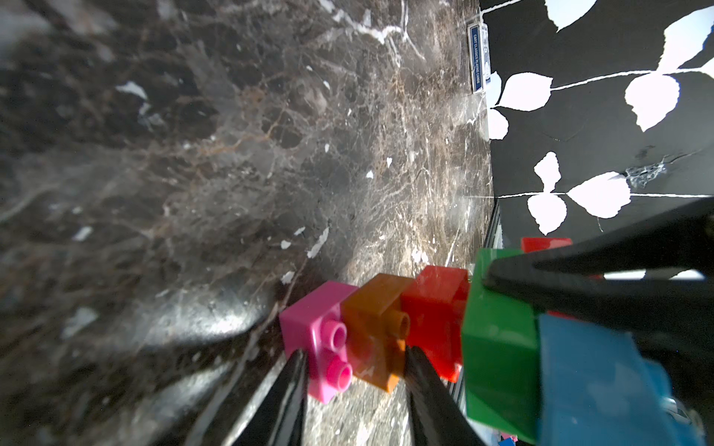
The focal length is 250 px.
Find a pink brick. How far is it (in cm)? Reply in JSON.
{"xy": [313, 329], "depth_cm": 9.1}
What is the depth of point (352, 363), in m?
0.10
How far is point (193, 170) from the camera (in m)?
0.08
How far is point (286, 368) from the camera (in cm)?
8.1
